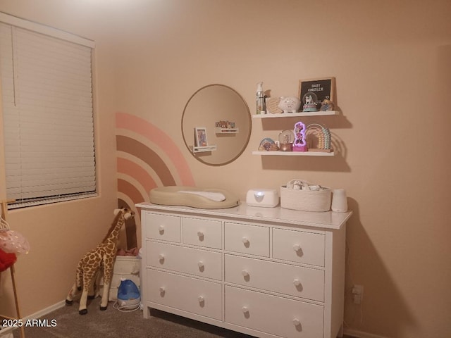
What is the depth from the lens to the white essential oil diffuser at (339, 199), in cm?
234.4
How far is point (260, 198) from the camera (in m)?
2.50
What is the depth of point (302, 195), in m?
2.35
